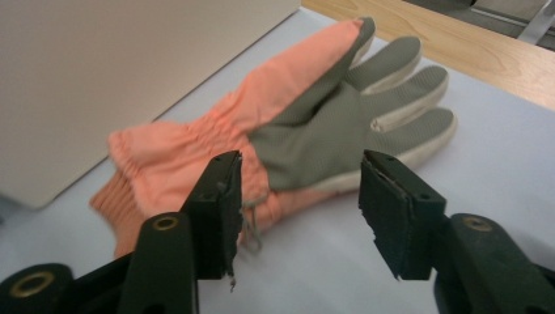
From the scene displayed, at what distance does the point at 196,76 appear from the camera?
0.228 meters

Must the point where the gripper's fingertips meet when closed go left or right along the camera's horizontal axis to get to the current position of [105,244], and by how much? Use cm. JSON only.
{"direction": "left", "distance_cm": 11.4}

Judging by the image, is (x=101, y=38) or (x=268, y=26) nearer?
(x=101, y=38)

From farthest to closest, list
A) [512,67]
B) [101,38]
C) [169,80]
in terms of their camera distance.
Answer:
[512,67]
[169,80]
[101,38]

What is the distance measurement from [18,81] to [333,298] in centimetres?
19.5

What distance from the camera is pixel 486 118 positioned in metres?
0.200

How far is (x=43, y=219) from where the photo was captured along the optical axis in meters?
0.184

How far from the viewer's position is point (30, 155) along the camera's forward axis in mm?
166

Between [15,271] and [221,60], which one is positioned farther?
[221,60]

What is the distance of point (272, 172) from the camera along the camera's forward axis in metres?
0.130

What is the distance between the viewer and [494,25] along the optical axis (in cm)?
112.0

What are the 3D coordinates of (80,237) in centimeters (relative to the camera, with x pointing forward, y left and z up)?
(17.6, 12.3, -5.0)

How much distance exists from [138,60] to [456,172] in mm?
217

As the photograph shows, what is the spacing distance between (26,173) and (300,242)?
168 mm

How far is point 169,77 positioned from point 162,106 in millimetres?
24

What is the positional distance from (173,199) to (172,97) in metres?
0.120

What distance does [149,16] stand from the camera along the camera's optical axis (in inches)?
6.83

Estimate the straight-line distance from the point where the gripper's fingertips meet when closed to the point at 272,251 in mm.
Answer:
70

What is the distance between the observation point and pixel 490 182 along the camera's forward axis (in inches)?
6.91

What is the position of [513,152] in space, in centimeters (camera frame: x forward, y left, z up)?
(18.5, -15.5, 0.3)

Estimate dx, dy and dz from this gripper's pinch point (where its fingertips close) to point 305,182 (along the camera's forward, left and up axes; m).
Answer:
(0.017, -0.004, -0.005)

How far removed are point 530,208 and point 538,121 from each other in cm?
7.1

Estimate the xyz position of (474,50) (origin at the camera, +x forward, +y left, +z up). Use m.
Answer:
(0.248, -0.173, 0.093)

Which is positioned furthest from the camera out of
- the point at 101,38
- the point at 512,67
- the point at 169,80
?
the point at 512,67

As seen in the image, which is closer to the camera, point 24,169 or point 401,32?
point 24,169

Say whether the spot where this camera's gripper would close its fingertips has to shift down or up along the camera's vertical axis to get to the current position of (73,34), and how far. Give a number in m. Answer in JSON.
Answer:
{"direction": "up", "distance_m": 0.071}

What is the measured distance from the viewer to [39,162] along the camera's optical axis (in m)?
0.172
